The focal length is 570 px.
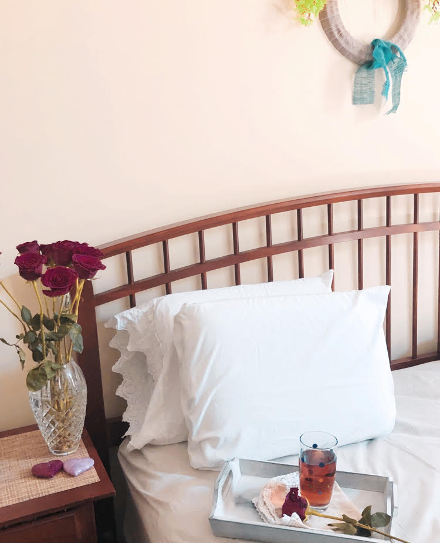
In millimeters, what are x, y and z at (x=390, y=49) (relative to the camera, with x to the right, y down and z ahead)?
(536, -698, 1803)

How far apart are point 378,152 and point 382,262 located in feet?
1.23

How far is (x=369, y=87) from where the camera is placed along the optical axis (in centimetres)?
183

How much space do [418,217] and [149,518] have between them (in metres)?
1.36

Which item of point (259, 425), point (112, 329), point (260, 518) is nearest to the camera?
point (260, 518)

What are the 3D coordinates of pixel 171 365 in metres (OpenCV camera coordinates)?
(-0.12, 0.24, 1.45)

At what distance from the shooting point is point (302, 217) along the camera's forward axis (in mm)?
1840

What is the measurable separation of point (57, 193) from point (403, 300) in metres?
1.25

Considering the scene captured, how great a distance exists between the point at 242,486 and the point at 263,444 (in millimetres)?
131

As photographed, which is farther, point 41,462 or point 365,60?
point 365,60

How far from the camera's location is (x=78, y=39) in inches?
58.0

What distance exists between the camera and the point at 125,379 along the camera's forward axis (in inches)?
60.7

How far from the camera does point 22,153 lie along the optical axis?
1462mm

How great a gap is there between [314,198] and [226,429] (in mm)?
782

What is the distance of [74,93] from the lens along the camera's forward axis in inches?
58.6

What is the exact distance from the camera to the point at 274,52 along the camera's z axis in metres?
1.70

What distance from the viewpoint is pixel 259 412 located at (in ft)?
4.39

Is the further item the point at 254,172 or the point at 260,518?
the point at 254,172

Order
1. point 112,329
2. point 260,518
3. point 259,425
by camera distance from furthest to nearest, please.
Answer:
point 112,329 → point 259,425 → point 260,518

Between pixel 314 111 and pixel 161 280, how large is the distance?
716 mm

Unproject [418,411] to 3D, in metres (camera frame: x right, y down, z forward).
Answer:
(0.55, 0.39, 1.61)

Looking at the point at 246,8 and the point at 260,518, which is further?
the point at 246,8

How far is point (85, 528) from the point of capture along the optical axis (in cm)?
125
